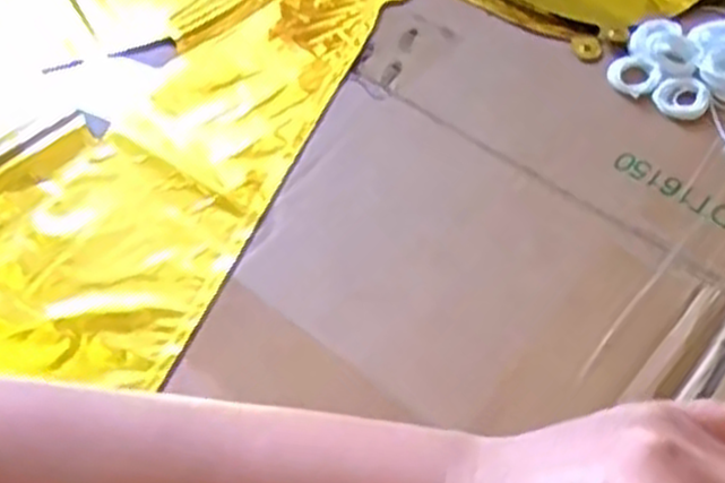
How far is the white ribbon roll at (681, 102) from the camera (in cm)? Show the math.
Edges: (651, 98), (710, 98)
Physical size: about 3.0 cm
Size in the image = 710 - 651 = 59 px
Focal length: about 860 px
Depth = focal length * physical size / size in the image = 860 * 3.0 / 59 = 43.7 cm
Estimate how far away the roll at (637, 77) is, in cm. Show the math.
Edges: (606, 77), (661, 77)
Physical size: about 2.9 cm
Size in the image = 661 - 606 = 55 px
Depth = focal length * physical size / size in the image = 860 * 2.9 / 55 = 45.3 cm
